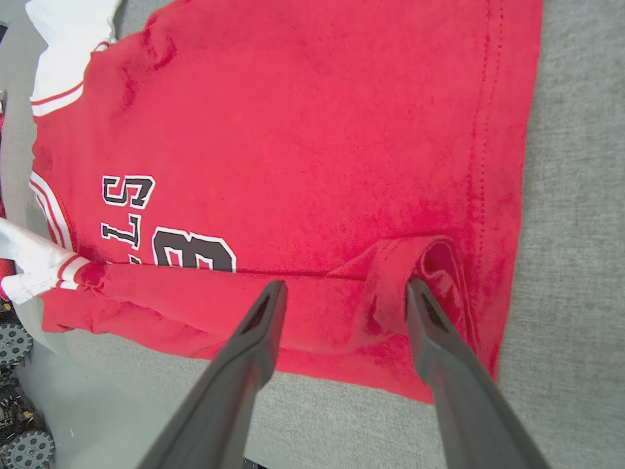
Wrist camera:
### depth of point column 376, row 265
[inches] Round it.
5

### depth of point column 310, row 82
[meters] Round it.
0.16

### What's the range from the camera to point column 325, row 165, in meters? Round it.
0.16

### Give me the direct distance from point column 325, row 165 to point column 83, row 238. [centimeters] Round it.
25

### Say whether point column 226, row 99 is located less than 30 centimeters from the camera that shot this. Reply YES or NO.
YES.

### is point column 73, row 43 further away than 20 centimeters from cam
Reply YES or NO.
YES.

